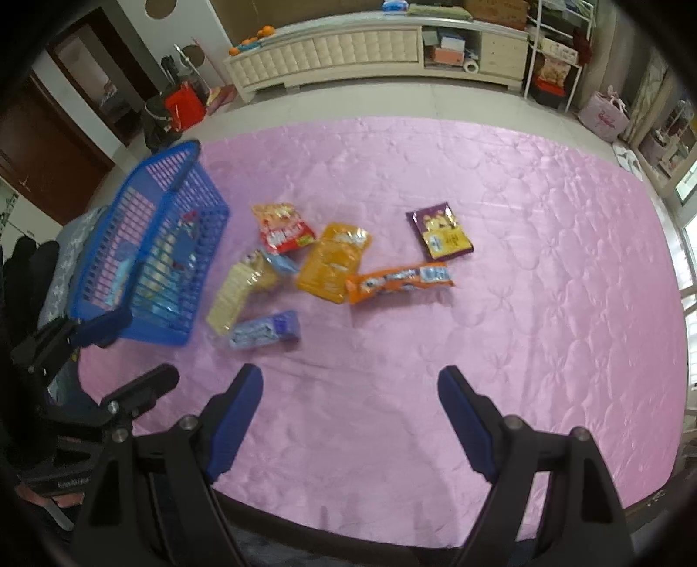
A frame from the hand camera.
1. If the right half of the photo were blacked out, could you still see the cracker pack at pixel <233, 292>?
yes
2. Hauling the orange bar over to the cracker pack at pixel <233, 292>, which side of the orange bar is the leading side, right or left?
left
3. Is pulling the blue gum pack at pixel <266, 330> to the left in the photo a way to move it away from the orange bar?
yes
